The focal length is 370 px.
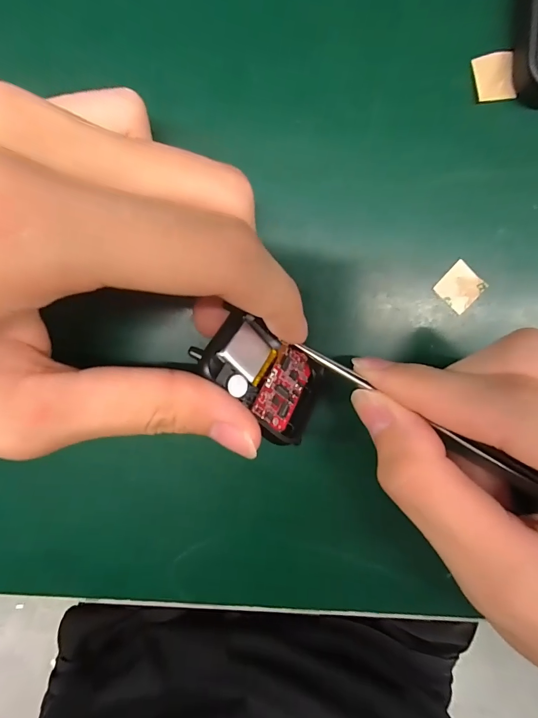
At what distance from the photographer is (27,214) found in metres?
0.064

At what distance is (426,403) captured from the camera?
0.109 meters

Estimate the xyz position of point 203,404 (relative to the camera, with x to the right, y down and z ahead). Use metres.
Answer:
(-0.018, 0.013, 0.105)

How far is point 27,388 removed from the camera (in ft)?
0.300

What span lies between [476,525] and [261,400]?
0.231 ft

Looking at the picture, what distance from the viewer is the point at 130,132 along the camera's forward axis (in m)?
0.113

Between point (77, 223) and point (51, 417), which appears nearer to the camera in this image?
point (77, 223)

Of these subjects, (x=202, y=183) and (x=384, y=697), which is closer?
(x=202, y=183)

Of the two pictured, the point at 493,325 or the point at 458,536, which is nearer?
the point at 458,536

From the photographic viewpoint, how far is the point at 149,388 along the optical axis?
10.2cm

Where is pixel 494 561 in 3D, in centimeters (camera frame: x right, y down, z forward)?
(5.9, 5.3, 9.6)

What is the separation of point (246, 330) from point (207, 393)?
0.098ft

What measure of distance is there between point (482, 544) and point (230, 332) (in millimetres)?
93

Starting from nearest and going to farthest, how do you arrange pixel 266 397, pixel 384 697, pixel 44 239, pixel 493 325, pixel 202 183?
pixel 44 239
pixel 202 183
pixel 266 397
pixel 493 325
pixel 384 697

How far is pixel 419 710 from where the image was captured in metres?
0.316

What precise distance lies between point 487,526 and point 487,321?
0.655 feet

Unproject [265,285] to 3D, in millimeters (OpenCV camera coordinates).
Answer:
(-1, -19, 96)

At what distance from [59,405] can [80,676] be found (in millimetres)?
322

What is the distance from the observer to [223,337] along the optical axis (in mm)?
118

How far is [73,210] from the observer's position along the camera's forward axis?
6.7 cm

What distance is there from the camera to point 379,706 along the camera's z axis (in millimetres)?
292

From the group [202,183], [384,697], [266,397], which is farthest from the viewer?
[384,697]

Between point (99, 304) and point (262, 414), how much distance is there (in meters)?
0.070
